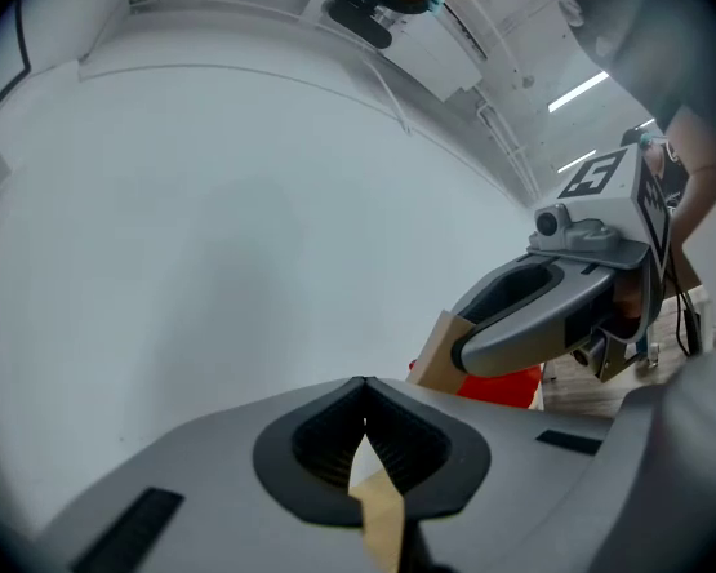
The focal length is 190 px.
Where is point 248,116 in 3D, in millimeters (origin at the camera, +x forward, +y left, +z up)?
(430, 336, 510)

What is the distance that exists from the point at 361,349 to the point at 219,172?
0.523m

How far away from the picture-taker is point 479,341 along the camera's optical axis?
85 millimetres

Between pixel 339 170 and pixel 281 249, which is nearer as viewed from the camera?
pixel 281 249

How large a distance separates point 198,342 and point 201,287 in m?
0.096

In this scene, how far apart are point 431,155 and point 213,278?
1312 millimetres

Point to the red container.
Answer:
(498, 389)

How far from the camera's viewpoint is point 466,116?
6.276ft

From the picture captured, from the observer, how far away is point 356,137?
2.189 ft

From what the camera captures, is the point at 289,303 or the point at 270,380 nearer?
the point at 270,380

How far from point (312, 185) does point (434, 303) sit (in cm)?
51.9

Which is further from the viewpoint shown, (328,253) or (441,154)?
(441,154)

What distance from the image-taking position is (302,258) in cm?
41.5

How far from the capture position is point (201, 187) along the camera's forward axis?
0.328 m

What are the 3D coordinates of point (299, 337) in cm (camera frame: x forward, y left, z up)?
(36.5, 11.2, -9.9)

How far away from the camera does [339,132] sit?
2.042 ft

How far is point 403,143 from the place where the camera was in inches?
34.40

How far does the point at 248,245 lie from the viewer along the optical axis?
35.8 cm
